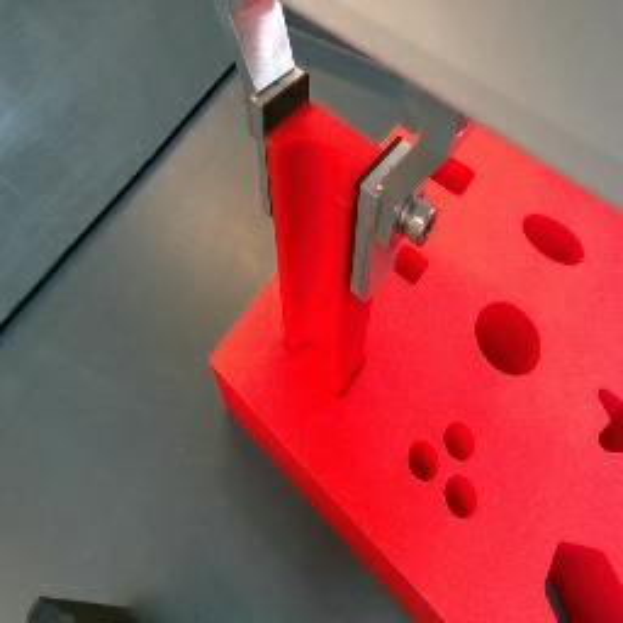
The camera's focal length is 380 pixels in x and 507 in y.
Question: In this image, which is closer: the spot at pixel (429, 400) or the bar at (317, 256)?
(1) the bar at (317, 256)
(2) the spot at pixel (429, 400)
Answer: 1

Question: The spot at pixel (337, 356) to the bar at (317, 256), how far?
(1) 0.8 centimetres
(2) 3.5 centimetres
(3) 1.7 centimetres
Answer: 2

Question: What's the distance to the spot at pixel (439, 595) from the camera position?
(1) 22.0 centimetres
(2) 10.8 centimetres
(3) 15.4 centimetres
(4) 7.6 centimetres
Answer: 3

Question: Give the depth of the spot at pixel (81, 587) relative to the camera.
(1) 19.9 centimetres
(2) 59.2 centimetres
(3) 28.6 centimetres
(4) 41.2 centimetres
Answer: 1

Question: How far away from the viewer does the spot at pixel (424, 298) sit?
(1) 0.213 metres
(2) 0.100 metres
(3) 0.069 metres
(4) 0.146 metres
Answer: 1

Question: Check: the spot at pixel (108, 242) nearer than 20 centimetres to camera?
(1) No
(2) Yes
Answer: 1

